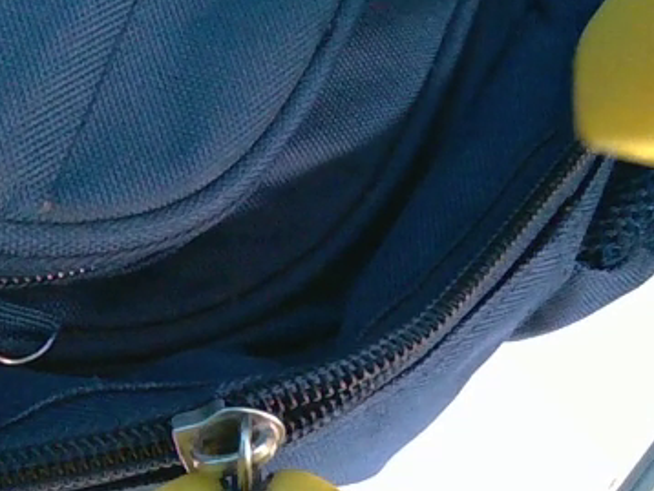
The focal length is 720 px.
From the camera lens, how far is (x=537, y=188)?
13.4cm

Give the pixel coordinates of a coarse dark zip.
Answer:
[439,322]

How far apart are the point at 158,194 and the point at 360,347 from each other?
43mm

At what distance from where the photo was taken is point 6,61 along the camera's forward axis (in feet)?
0.35

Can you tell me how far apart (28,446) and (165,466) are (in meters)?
0.02

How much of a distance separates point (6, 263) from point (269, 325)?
2.17 inches

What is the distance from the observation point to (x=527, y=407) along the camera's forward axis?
0.762 ft

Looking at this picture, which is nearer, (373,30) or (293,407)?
(293,407)

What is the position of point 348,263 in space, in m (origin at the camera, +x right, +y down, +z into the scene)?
(0.004, 0.004, 0.154)

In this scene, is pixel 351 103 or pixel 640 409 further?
pixel 640 409

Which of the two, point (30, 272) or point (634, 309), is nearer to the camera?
point (30, 272)

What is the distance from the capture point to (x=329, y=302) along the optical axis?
15.1 centimetres

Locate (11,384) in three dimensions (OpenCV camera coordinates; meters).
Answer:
(-0.052, 0.023, 0.112)

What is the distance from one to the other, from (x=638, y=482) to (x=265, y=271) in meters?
0.18

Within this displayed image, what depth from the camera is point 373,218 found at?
154 mm

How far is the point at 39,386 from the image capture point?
11.1 cm

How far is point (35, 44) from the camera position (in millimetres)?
108

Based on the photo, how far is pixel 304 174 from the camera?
0.14 metres

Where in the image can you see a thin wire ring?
(10, 336)
